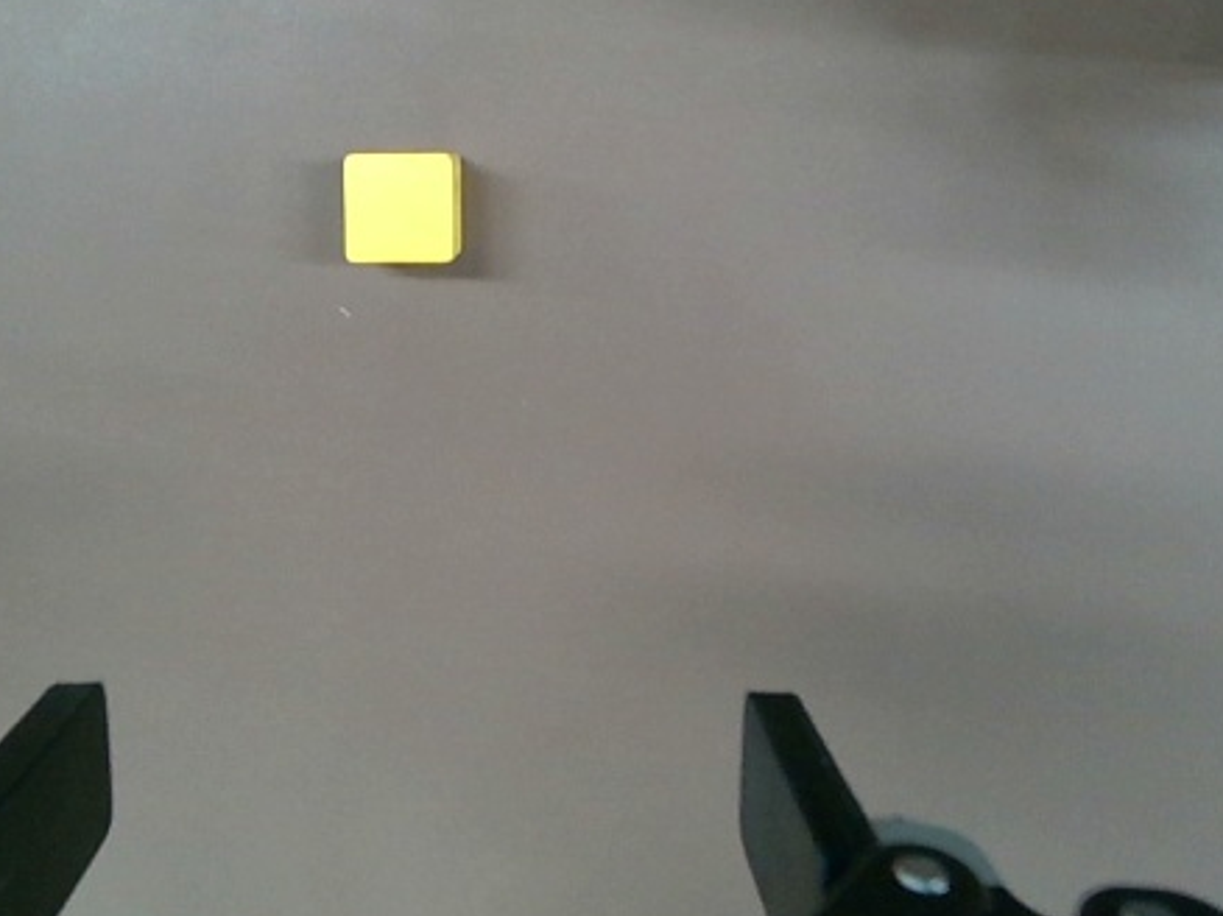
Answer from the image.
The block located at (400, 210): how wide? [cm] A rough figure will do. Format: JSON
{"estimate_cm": 5}
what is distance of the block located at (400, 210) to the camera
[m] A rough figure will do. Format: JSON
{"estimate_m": 0.49}
